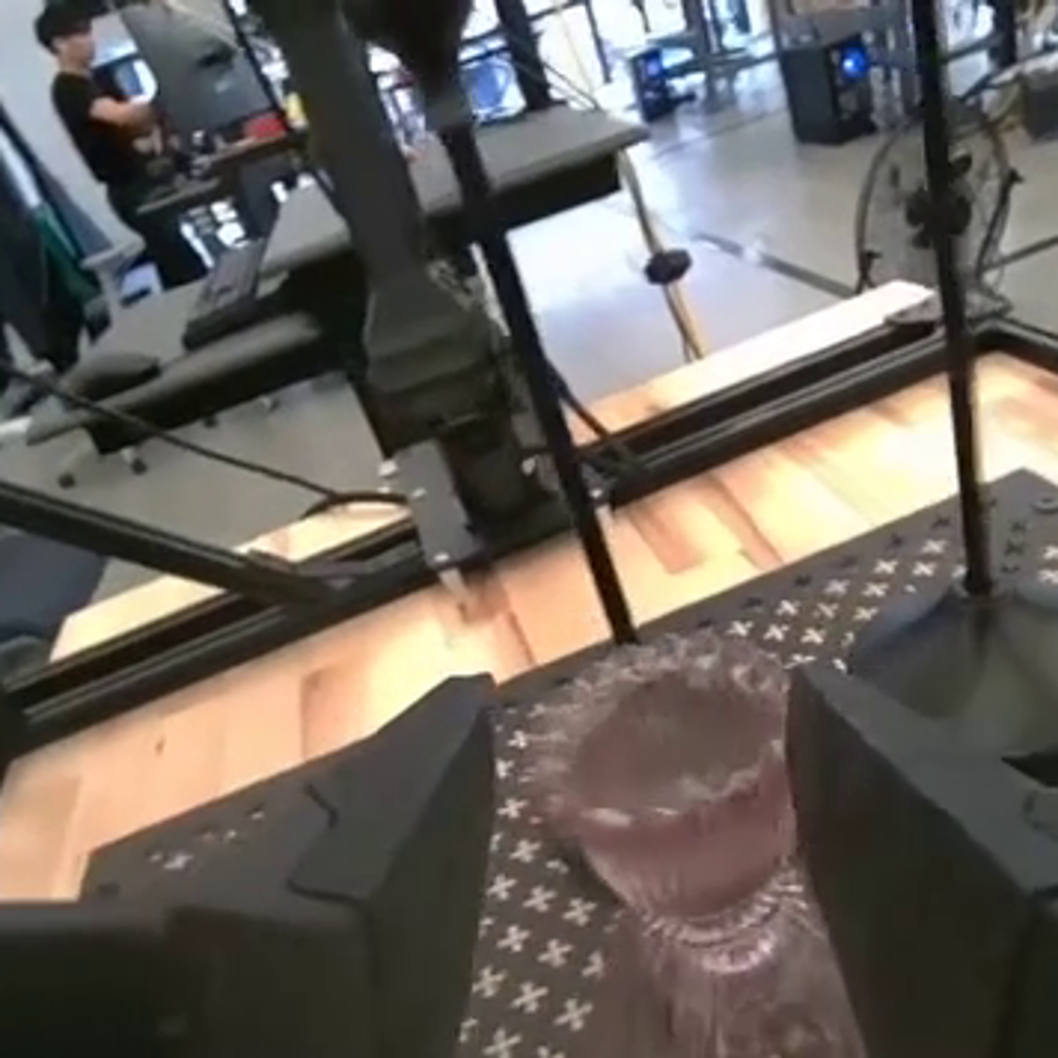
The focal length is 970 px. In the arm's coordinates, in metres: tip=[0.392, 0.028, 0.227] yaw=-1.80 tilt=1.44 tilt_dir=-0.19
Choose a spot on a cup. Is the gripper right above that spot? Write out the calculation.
Cup: pixel (664, 800)
Where the gripper would land: (719, 899)
Offset right in the picture ≈ -0.004 m
Offset up in the picture ≈ 0.010 m
Picture right, in the arm's axes = (cos(yaw), sin(yaw)) = (cos(-1.80), sin(-1.80)) = (-0.227, -0.974)
Picture up, in the arm's axes = (-sin(yaw), cos(yaw)) = (0.974, -0.227)
Move = offset right × picture right + offset up × picture up = -0.004 × (-0.227, -0.974) + 0.010 × (0.974, -0.227) = (0.011, 0.002) m
Target = tip + move = (0.392, 0.028) + (0.011, 0.002) = (0.403, 0.030) m
Distance to move = √(0.011² + 0.002²) = 0.011 m
Lined up (within 0.02 m)? 0.011 < 0.02, so yes
